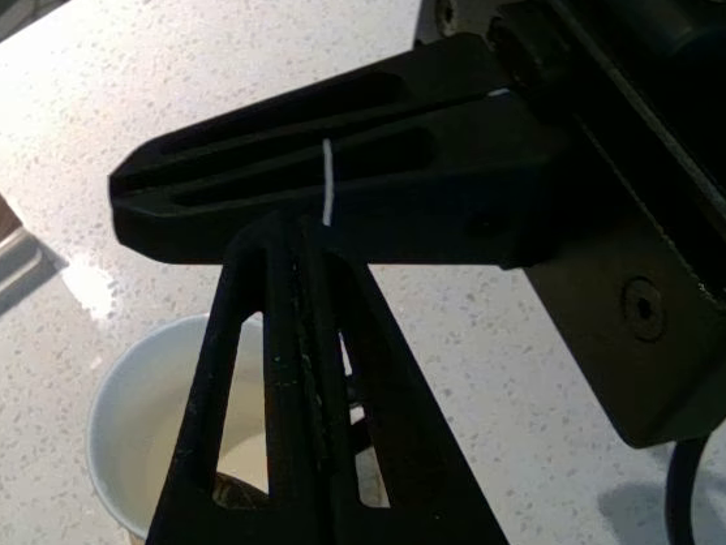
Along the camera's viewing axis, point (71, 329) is 435 millimeters out.
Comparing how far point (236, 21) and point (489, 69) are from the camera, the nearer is point (489, 69).
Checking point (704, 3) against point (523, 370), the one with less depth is point (704, 3).
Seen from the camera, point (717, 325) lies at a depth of 125 millimeters.
